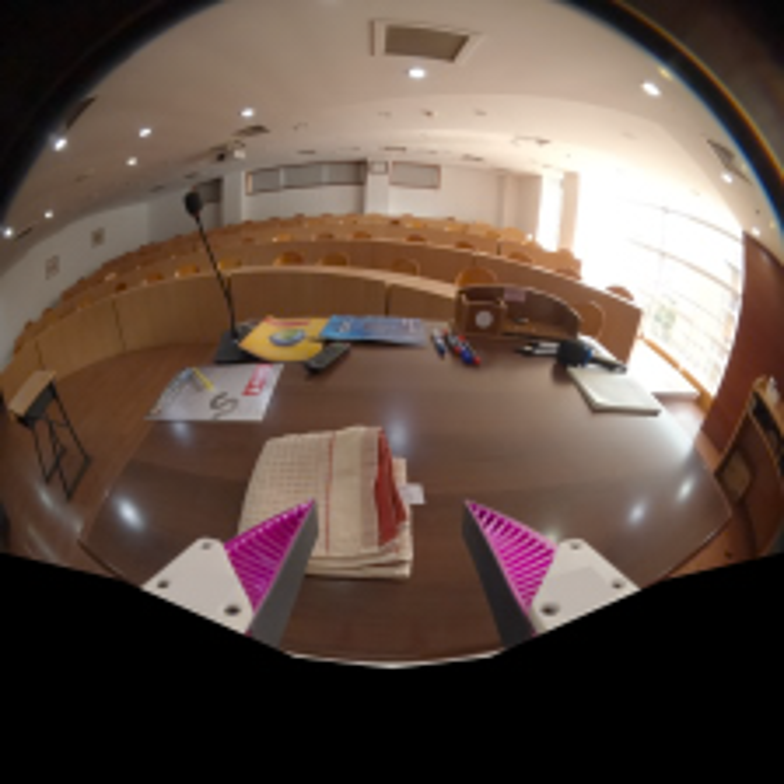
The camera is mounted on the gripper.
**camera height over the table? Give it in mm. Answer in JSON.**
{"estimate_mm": 324}

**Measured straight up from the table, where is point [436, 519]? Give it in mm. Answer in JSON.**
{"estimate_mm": 0}

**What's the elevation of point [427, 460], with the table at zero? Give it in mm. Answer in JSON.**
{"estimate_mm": 0}

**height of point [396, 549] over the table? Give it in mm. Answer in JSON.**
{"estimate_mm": 24}

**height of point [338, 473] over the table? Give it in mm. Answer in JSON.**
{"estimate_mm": 39}

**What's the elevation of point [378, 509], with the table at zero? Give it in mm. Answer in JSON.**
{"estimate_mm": 37}

